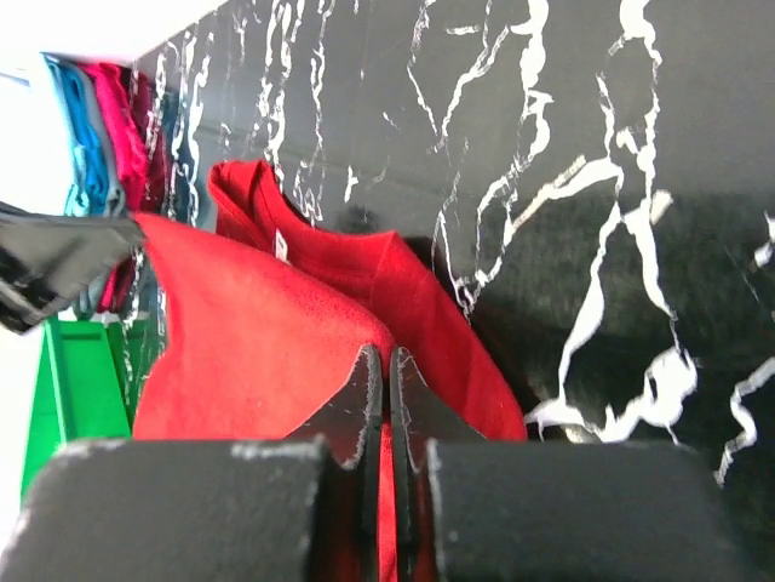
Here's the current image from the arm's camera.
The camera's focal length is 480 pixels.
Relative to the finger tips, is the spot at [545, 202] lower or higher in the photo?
The spot at [545, 202] is higher in the photo.
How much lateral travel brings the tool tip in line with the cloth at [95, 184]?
About 0.279 m to the left.
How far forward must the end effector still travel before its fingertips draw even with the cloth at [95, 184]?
Approximately 0.287 m.
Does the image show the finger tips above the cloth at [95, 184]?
No.
